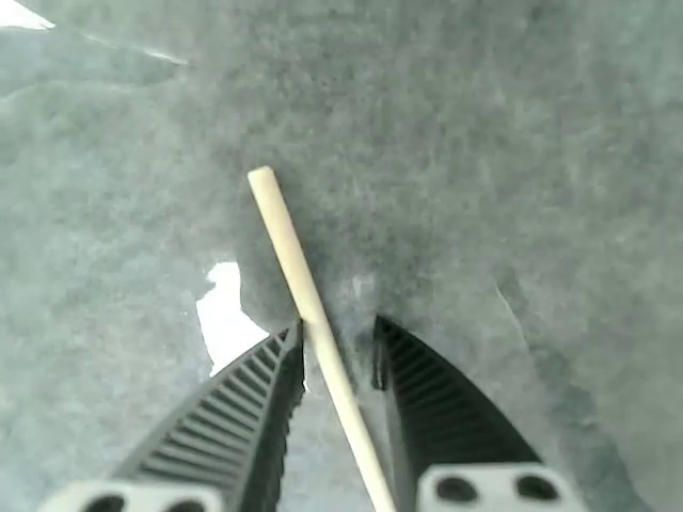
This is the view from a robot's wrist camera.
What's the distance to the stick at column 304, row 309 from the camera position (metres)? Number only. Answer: 0.114
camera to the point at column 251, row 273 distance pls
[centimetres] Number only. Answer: 11.2
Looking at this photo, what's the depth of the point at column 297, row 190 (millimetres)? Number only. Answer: 104
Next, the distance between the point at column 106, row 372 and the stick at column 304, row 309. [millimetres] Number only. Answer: 54
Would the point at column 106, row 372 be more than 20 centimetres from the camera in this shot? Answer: No.
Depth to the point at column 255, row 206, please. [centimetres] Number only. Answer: 10.6
